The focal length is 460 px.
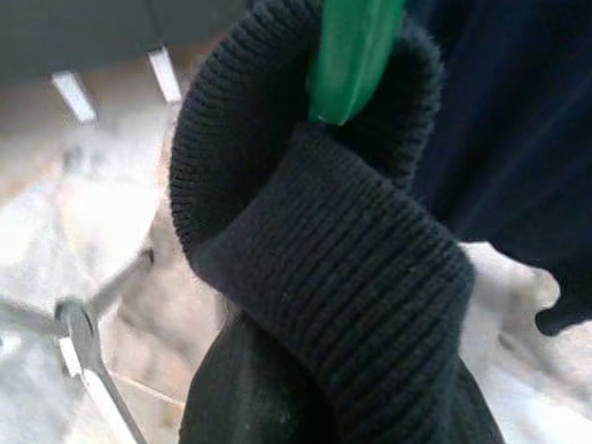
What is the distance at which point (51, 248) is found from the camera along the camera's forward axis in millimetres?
784

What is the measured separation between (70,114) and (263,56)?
966 mm

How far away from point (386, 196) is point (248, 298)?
0.023 meters

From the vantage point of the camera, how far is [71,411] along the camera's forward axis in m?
0.642

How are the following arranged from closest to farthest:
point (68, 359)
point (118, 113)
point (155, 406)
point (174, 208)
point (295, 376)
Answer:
point (295, 376)
point (174, 208)
point (68, 359)
point (155, 406)
point (118, 113)

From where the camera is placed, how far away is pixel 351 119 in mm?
69

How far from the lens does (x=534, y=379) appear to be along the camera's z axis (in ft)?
2.159

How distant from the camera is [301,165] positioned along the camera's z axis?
6.4cm

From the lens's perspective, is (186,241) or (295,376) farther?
(186,241)

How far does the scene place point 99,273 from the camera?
76.4 cm

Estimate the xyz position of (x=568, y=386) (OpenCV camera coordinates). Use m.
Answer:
(0.389, 0.235, 0.652)

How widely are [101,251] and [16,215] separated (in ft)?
0.602

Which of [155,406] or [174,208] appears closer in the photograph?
[174,208]

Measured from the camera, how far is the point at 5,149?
0.870 metres

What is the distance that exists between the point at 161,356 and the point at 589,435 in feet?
2.036

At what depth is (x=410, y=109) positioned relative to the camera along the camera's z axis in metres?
0.066

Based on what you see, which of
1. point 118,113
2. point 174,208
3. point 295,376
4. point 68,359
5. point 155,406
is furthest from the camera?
point 118,113

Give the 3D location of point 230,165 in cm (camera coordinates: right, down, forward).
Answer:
(-1.1, -0.9, 7.7)

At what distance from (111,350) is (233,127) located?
0.722 m

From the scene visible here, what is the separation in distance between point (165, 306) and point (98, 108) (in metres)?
0.441

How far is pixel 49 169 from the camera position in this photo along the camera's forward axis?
0.856 m

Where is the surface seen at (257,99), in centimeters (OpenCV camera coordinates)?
(-0.6, -1.9, 7.1)
